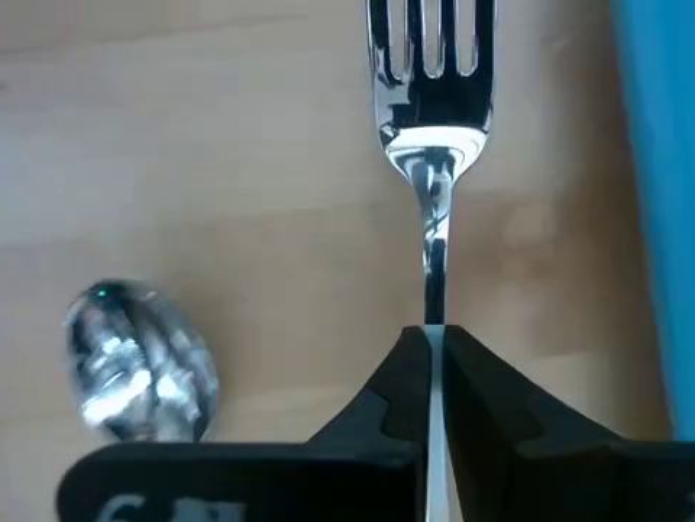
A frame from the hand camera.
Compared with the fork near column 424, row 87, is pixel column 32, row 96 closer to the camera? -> no
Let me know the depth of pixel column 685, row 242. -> 9.7 cm
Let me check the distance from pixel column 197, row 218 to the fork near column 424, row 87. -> 6.6 cm
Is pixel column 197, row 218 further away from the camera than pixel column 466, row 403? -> yes
